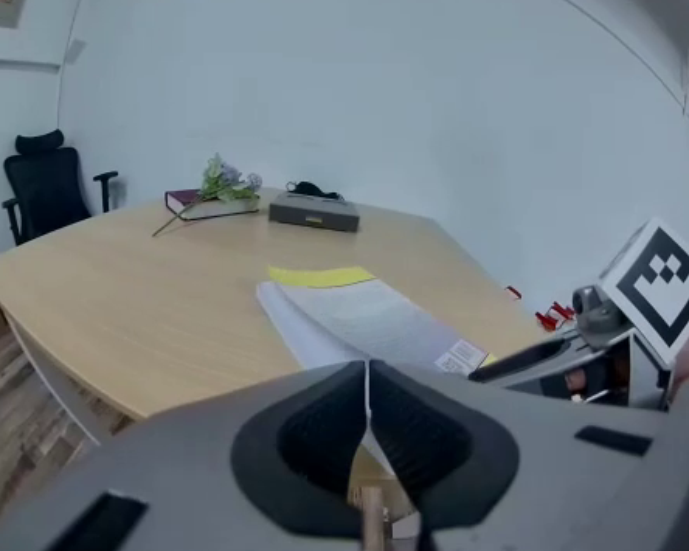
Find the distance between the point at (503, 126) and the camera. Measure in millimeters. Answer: 772
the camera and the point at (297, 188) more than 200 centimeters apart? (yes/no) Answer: no
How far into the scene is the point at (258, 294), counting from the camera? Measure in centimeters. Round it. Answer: 31
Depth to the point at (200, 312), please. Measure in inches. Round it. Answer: 10
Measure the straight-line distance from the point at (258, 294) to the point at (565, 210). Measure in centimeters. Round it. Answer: 142
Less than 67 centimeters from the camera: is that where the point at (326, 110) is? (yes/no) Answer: no
